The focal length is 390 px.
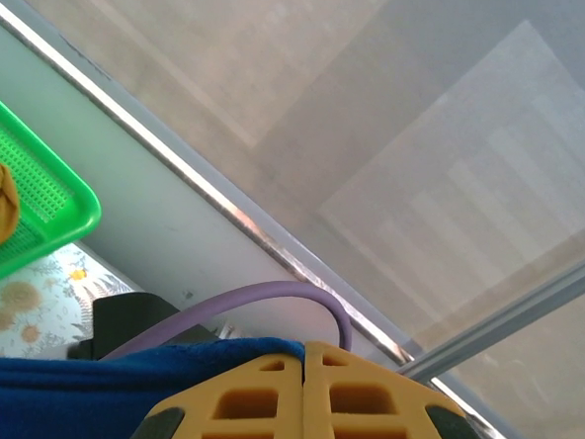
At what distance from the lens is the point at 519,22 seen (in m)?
0.494

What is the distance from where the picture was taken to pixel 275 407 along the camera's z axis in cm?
7.1

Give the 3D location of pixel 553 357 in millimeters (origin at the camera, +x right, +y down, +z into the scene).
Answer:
(494, 261, 724)

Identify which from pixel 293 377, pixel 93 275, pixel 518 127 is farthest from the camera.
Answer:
pixel 93 275

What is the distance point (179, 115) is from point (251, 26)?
0.591 ft

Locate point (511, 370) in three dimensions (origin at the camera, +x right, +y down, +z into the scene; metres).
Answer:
(0.431, 0.297, 0.756)

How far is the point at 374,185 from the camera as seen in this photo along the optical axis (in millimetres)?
624

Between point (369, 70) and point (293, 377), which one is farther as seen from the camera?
point (369, 70)

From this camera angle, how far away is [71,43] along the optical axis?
601mm

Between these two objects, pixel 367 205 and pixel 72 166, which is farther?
pixel 72 166

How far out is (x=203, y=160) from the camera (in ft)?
2.123

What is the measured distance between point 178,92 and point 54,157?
205 millimetres

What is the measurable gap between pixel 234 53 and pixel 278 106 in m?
0.097

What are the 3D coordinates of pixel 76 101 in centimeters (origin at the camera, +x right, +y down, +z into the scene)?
(-36.5, -20.0, 65.4)

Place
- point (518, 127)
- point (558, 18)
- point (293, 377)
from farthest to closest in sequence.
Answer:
point (518, 127)
point (558, 18)
point (293, 377)

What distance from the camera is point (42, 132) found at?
0.686 meters

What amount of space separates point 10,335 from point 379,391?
551mm

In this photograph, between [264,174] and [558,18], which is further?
[264,174]

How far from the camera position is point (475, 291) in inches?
26.57

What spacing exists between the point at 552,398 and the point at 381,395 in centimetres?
92.5

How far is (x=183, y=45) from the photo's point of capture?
0.574 meters

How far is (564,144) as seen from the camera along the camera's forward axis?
1.796ft

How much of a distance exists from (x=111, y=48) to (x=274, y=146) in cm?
29.0
